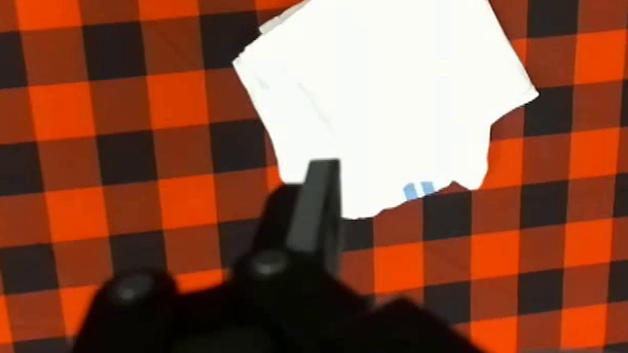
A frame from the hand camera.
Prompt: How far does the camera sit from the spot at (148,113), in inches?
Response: The depth is 22.4 inches.

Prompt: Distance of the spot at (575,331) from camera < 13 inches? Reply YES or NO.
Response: NO.

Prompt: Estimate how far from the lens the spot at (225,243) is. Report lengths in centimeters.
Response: 60.7 centimeters.

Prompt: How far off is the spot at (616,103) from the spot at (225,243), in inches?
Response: Somewhere around 12.9 inches.

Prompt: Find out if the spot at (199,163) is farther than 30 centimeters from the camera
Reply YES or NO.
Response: YES.

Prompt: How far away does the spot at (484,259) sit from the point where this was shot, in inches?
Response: About 24.5 inches from the camera.

